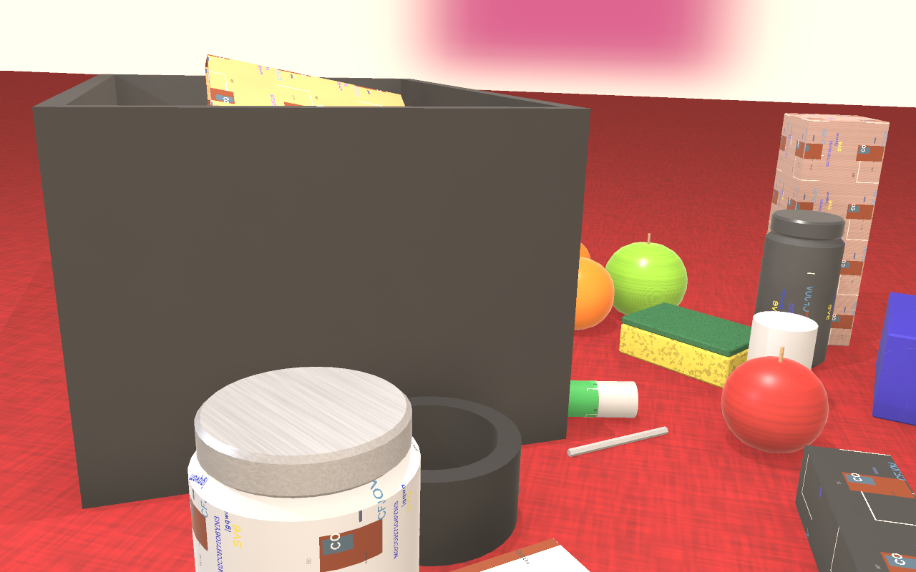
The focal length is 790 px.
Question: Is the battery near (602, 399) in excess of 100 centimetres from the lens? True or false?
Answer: False

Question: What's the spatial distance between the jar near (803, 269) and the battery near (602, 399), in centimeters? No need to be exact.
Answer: 22

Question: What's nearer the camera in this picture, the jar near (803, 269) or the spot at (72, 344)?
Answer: spot at (72, 344)

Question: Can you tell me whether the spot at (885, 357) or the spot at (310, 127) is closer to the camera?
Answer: spot at (310, 127)

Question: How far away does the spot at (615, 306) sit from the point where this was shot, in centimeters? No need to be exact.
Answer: 78

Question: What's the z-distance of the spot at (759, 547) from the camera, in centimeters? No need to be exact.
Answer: 43

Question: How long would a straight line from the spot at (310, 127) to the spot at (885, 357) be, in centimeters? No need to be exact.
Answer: 43

